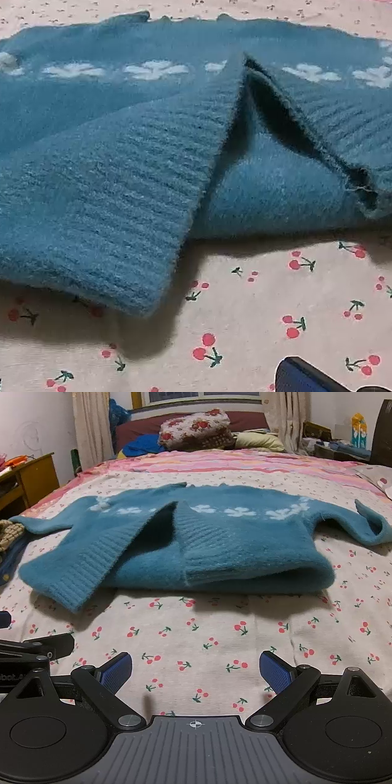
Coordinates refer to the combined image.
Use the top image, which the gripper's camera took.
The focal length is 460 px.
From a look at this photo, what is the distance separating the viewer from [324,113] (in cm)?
29.5

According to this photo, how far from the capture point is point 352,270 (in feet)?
0.88

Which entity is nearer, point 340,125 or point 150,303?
point 150,303

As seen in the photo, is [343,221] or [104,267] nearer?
[104,267]

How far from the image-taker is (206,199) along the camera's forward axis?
258 millimetres

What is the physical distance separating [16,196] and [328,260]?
0.18 metres

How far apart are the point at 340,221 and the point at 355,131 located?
0.06 meters

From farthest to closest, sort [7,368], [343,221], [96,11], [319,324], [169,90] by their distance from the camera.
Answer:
[96,11]
[169,90]
[343,221]
[319,324]
[7,368]

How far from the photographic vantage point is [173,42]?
1.523 feet

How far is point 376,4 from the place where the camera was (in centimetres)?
76.2

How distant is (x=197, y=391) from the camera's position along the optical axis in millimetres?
199

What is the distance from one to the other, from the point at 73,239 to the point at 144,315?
0.05 metres

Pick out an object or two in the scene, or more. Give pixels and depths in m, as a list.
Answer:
- cherry-print bed sheet [160, 368]: 0.206 m
- small teal knit sweater [129, 147]: 0.251 m

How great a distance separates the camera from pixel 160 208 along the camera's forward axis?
23.9cm

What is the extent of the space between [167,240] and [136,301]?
0.04 meters

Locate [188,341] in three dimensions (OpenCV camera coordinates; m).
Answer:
(-0.003, 0.072, 0.221)

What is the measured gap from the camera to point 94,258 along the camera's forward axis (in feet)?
0.70

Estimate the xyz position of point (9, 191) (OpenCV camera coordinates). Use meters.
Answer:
(-0.094, -0.004, 0.219)
